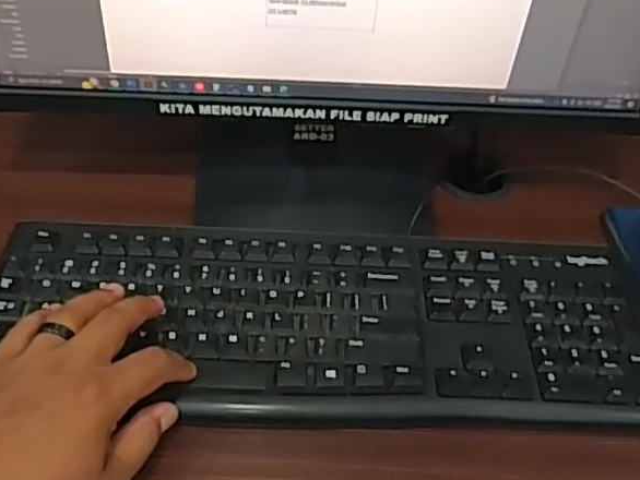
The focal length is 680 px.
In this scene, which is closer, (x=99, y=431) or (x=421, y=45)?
(x=99, y=431)

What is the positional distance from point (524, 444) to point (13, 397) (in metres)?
0.284

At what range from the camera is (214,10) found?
1.495 ft

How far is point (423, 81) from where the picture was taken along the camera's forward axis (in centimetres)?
49.6

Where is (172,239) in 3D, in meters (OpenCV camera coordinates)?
(-0.107, 0.000, 0.487)

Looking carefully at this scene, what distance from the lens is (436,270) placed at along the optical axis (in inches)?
18.98

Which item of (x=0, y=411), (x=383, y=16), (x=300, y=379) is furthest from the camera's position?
(x=383, y=16)

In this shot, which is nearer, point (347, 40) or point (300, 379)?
point (300, 379)

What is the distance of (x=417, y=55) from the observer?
0.483 meters

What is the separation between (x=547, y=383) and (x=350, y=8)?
0.273 metres

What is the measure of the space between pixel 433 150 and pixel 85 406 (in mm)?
367

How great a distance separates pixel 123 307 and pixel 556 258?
0.306 metres

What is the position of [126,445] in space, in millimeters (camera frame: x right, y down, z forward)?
(-102, 108, 351)

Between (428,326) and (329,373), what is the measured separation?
0.249 feet

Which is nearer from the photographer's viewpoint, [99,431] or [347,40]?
[99,431]

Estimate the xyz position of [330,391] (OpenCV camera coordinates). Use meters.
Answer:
(0.006, 0.092, 0.412)

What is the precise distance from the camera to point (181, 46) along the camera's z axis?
47.2 cm

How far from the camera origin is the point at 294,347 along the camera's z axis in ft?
1.403

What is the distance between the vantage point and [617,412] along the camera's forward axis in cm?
41.7

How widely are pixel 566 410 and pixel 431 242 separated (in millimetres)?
149

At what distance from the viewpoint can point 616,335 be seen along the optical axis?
1.473ft

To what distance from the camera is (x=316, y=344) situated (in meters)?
0.431

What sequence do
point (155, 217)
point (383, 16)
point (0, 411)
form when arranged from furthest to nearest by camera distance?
point (155, 217) > point (383, 16) > point (0, 411)
